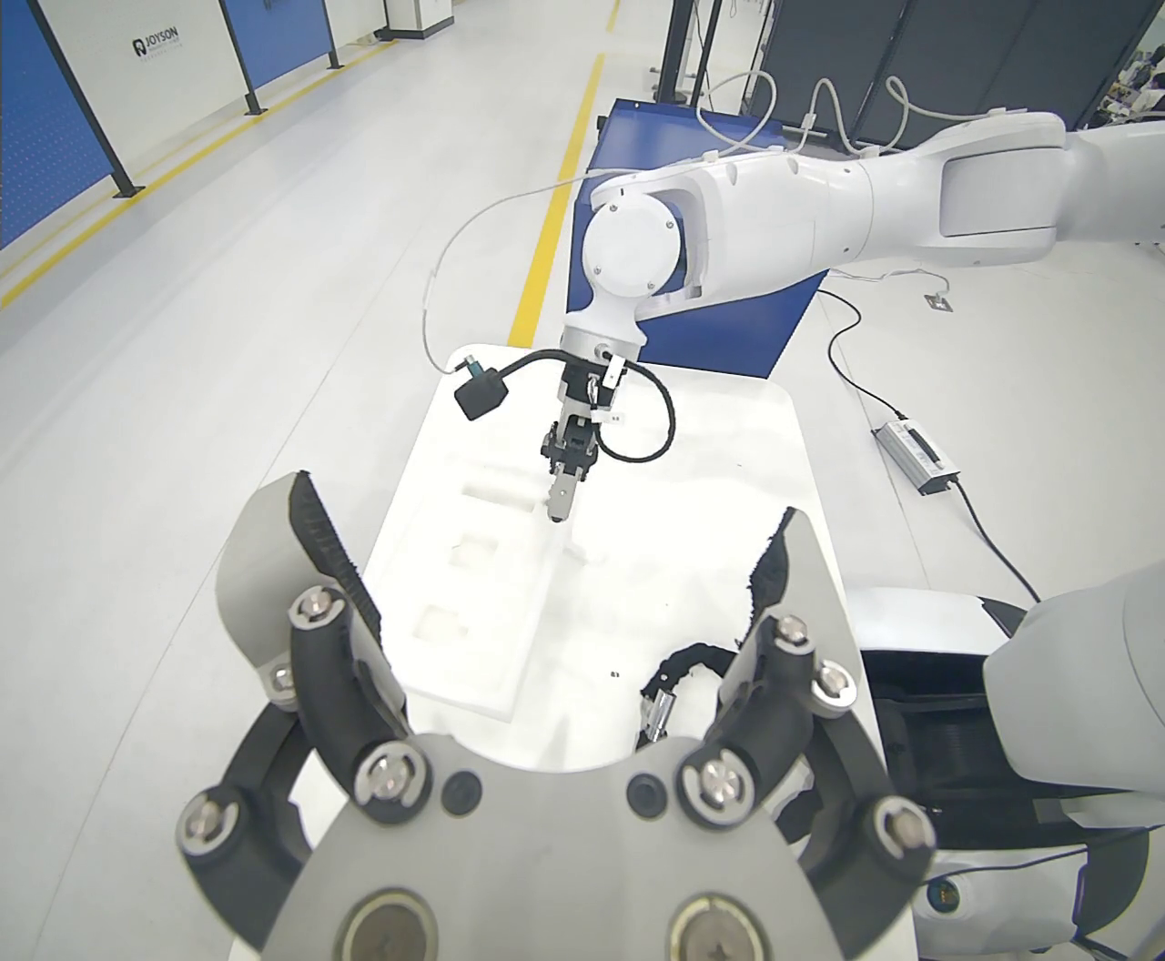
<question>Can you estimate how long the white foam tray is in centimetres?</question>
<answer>28.3 cm</answer>
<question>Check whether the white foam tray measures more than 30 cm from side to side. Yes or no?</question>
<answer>no</answer>
